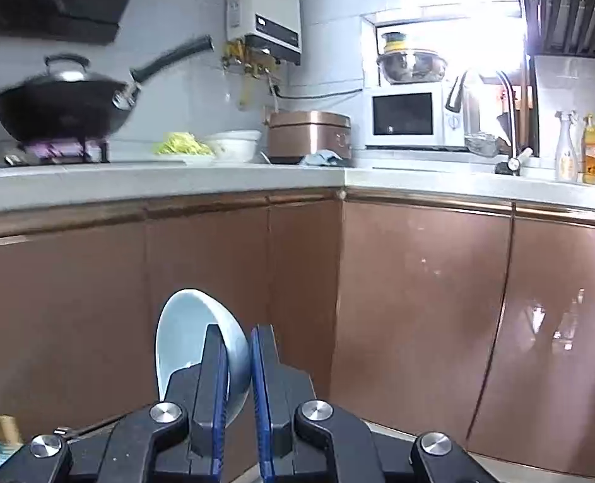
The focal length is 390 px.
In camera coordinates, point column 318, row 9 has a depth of 152.9 centimetres.
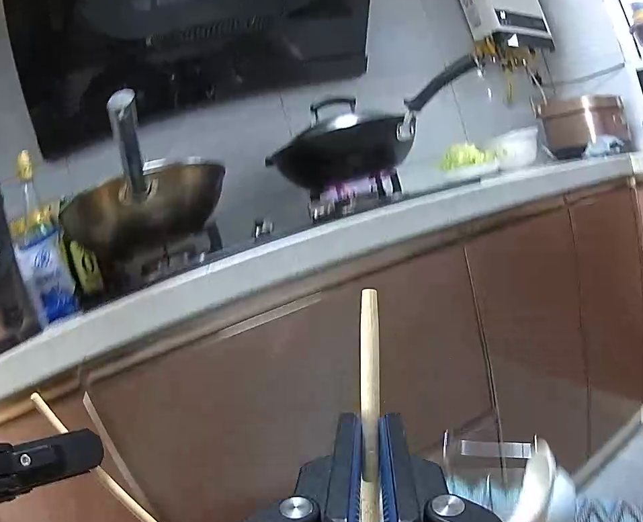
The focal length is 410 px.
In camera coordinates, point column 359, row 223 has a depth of 53.8 centimetres.
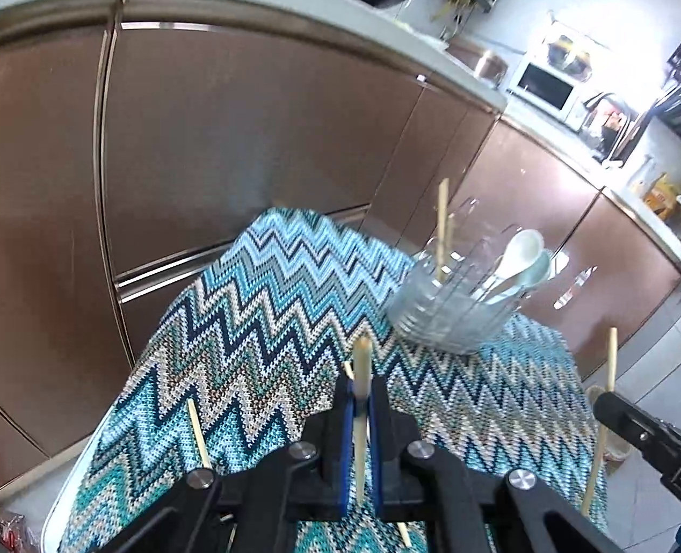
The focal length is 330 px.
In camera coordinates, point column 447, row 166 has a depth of 95.6 centimetres.
